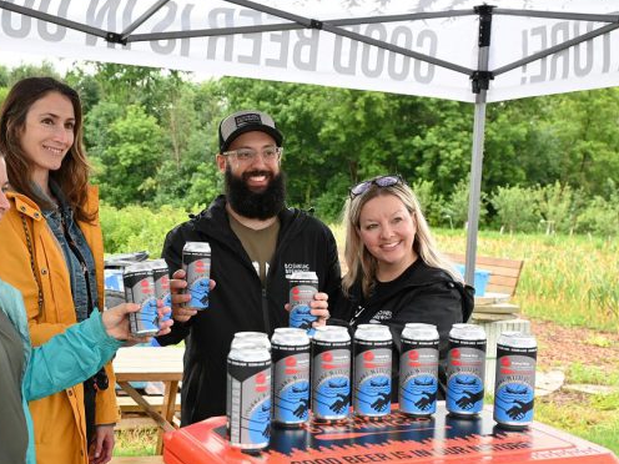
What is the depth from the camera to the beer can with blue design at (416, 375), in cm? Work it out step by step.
Edge pixels: (421, 323), (417, 417)
Physical size across the line of sight ~ 20.9 cm
Apparent size = sqrt((421 - 417)**2 + (417 - 323)**2) = 94 px
Focal length ~ 840 px
Depth = focal length * physical size / apparent size = 840 * 20.9 / 94 = 186.8 cm
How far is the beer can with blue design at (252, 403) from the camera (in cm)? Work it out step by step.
Edge pixels: (250, 342), (249, 451)
Physical size across the line of sight ~ 21.4 cm
Apparent size = sqrt((250 - 249)**2 + (451 - 342)**2) = 109 px
Depth = focal length * physical size / apparent size = 840 * 21.4 / 109 = 164.9 cm
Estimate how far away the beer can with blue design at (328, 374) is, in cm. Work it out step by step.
Edge pixels: (331, 326), (330, 422)
Physical size across the line of sight ~ 20.8 cm
Apparent size = sqrt((331 - 330)**2 + (422 - 326)**2) = 96 px
Depth = focal length * physical size / apparent size = 840 * 20.8 / 96 = 182.0 cm
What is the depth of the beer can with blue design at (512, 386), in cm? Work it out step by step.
Edge pixels: (517, 332), (512, 427)
Physical size across the line of sight ~ 21.4 cm
Apparent size = sqrt((517 - 512)**2 + (427 - 332)**2) = 95 px
Depth = focal length * physical size / apparent size = 840 * 21.4 / 95 = 189.2 cm
